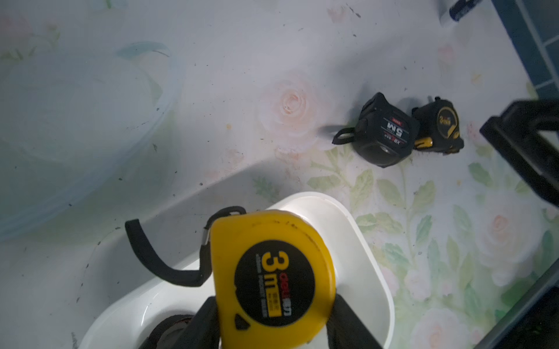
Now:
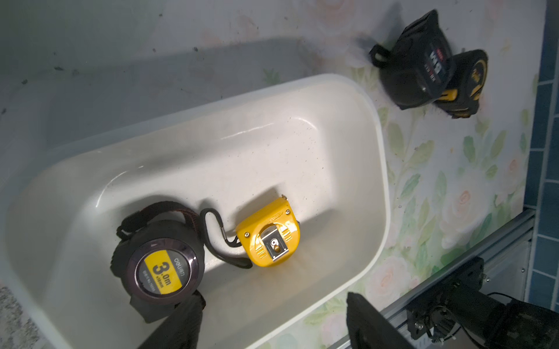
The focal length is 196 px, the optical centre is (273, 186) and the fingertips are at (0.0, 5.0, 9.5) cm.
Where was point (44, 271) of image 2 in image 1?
out of view
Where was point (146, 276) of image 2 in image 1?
out of view
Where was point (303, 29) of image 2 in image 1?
[277, 140]
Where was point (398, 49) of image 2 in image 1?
[358, 128]
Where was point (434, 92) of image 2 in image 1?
[402, 152]
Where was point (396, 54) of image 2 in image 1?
[358, 132]
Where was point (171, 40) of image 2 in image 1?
[184, 185]
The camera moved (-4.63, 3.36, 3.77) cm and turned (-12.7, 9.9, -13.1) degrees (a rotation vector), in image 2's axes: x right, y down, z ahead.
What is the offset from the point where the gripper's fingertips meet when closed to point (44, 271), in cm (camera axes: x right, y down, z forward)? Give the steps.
Same point in image 1: out of view, so can't triangulate
Estimated depth ≈ 11.1 cm
Right of the camera ≈ -13.1 cm
Down from the camera ≈ 4.4 cm
From the fingertips = (right, down, depth) - fingertips = (-13.1, 4.4, 11.1) - (0.0, 5.0, 9.5) = (-13.1, -0.6, 1.6) cm
Would closing now pinch that exact spot? no
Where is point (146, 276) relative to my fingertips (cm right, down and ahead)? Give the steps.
Same point in image 1: out of view, so can't triangulate
Estimated depth ≈ 14.0 cm
Right of the camera ≈ -9.1 cm
Down from the camera ≈ 5.9 cm
From the fingertips = (right, down, depth) - fingertips = (-9.1, 5.9, 14.0) - (0.0, 5.0, 9.5) = (-9.1, 0.9, 4.5) cm
Would closing now pinch that exact spot? no
